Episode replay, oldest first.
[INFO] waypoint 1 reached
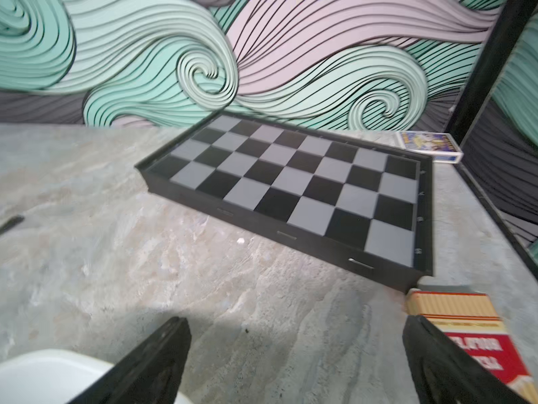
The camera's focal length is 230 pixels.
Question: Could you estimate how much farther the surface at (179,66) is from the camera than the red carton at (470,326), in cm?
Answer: roughly 25.3 cm

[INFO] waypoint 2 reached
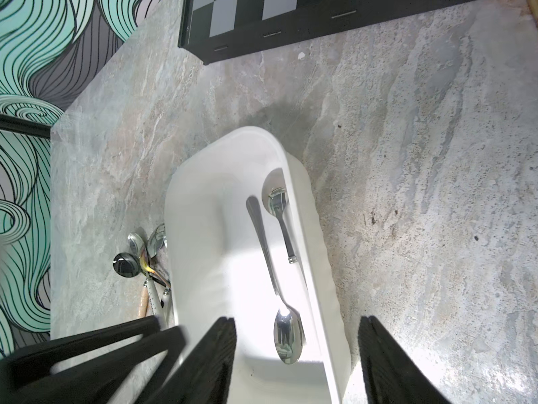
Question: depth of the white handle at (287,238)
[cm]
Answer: roughly 23.2 cm

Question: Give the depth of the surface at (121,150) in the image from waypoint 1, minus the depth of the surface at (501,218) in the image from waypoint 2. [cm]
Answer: 25.8 cm

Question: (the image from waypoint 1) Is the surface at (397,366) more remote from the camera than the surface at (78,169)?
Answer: no

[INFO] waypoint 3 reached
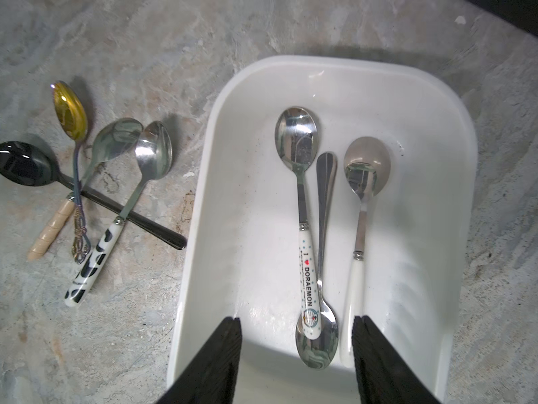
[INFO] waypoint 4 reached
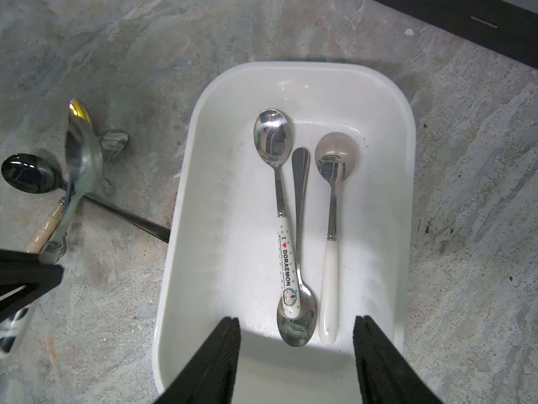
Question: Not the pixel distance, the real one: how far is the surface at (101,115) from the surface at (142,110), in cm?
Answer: roughly 5.2 cm

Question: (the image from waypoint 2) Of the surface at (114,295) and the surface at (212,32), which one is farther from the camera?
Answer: the surface at (114,295)

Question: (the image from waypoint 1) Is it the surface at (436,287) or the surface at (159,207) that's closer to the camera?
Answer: the surface at (436,287)

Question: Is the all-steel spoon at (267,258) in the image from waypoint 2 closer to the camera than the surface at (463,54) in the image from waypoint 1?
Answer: yes

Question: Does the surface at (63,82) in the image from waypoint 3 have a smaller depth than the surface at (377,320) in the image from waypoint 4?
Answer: no

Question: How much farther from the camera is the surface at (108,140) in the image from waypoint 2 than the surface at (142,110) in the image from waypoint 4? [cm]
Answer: 20.3 cm

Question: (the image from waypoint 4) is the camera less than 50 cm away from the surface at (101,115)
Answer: yes

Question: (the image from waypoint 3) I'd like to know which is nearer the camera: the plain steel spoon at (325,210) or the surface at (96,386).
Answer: the plain steel spoon at (325,210)

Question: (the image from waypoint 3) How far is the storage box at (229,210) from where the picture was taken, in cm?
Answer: roughly 19.7 cm

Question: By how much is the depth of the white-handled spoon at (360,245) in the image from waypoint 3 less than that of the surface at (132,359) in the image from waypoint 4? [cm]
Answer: 5.7 cm

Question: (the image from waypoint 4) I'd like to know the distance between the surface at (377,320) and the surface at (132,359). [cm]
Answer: roughly 23.8 cm

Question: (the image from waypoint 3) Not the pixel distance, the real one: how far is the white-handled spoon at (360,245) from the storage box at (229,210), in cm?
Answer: roughly 11.3 cm

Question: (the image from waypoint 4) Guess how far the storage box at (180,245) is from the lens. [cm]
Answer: roughly 17.7 cm

